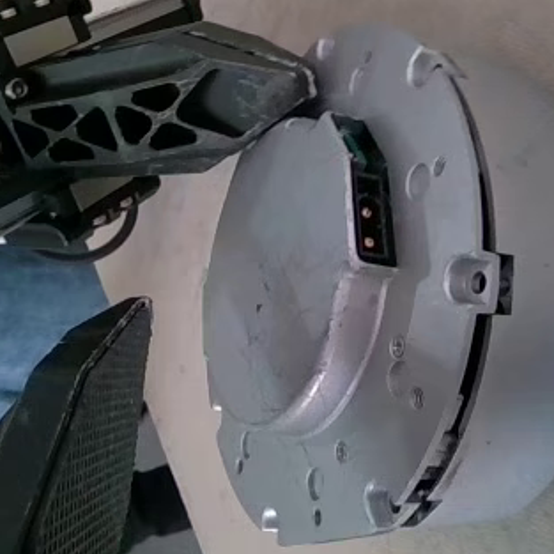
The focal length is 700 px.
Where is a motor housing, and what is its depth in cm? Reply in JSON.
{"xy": [530, 308], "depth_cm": 8.5}
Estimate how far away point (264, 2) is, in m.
0.213
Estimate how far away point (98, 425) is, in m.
0.078
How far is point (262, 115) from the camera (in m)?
0.124
